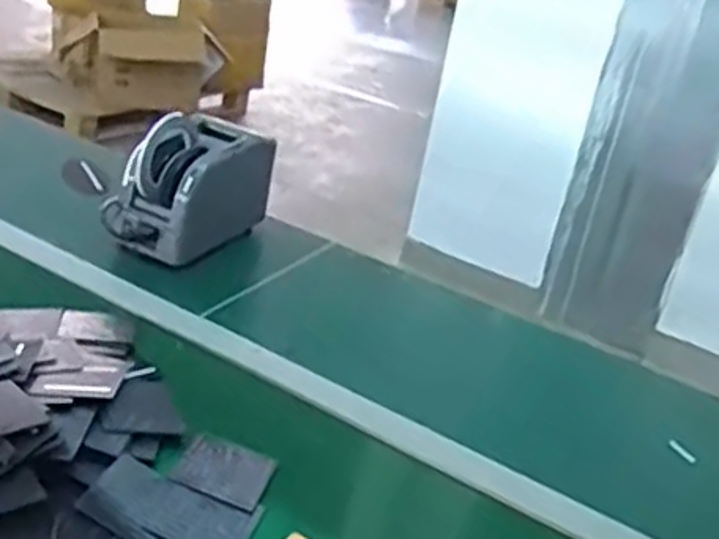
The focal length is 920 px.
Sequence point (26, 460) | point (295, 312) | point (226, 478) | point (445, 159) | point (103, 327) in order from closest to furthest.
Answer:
point (26, 460) < point (226, 478) < point (103, 327) < point (295, 312) < point (445, 159)

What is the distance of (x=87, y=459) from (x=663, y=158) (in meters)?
1.94

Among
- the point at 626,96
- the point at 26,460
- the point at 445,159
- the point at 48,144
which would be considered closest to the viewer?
the point at 26,460

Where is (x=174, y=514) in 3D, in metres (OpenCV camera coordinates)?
(-0.151, 0.199, 0.730)

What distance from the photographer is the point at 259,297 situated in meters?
1.13

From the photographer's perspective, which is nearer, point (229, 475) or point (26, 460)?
point (26, 460)

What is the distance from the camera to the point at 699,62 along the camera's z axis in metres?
2.25

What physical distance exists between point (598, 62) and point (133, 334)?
1748mm

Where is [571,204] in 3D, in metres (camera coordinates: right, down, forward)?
(0.543, -0.172, 2.516)

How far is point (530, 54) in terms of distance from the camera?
2.46 meters

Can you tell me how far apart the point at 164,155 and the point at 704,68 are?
5.132 feet

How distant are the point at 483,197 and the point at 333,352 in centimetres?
148.0

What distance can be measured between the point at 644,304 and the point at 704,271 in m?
0.17

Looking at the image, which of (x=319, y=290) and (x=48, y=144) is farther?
(x=48, y=144)

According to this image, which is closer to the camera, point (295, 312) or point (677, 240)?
point (295, 312)

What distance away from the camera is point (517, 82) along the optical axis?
8.195 ft

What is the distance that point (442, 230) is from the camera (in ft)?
8.77

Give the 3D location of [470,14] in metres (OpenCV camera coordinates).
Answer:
(0.282, -0.669, 2.480)

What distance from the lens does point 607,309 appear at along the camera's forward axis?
100.43 inches

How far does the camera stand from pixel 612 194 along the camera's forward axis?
2462 mm

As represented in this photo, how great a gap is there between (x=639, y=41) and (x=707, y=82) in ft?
0.58

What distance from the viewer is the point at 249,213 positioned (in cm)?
121.8

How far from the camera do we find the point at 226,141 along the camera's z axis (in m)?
1.13
